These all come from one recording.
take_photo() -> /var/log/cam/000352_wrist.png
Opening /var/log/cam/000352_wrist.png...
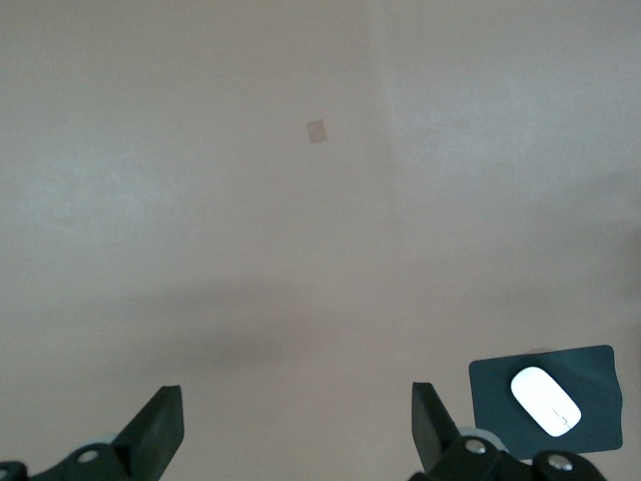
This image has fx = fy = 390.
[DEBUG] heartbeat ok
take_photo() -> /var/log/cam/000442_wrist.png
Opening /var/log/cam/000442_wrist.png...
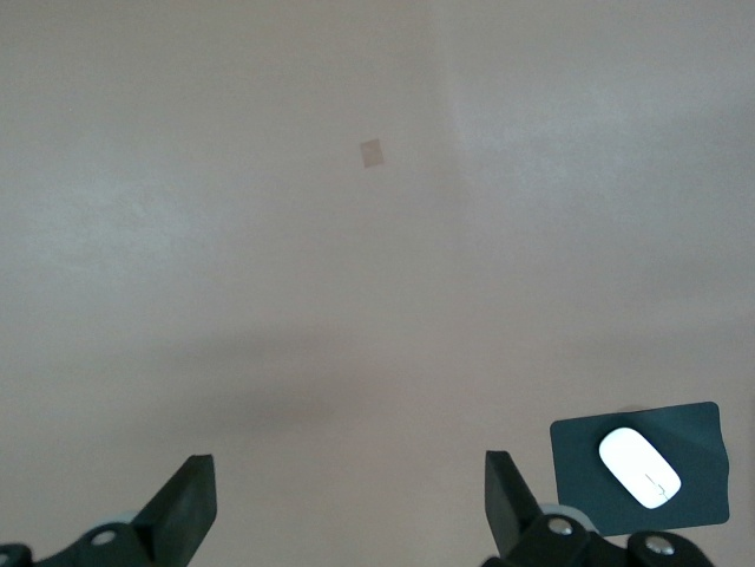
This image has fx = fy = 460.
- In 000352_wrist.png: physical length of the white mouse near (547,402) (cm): 10.8
